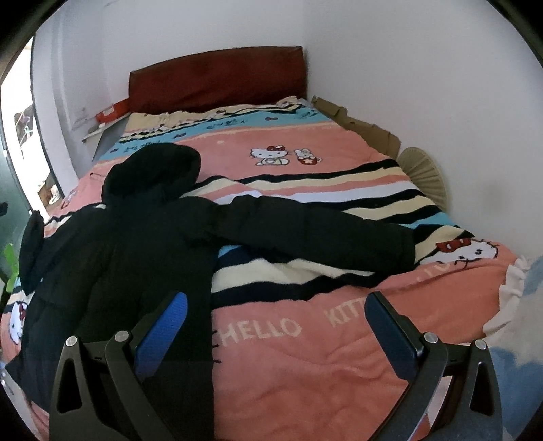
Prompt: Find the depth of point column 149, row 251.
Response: 14.2 inches

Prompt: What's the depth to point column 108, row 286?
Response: 10.8 inches

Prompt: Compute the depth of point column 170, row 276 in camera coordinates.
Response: 11.8 inches

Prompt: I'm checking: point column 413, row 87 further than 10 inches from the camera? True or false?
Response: true

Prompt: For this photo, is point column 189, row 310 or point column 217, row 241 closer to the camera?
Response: point column 189, row 310

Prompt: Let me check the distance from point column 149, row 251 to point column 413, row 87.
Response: 36.5 inches

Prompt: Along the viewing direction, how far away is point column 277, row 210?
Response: 15.1 inches

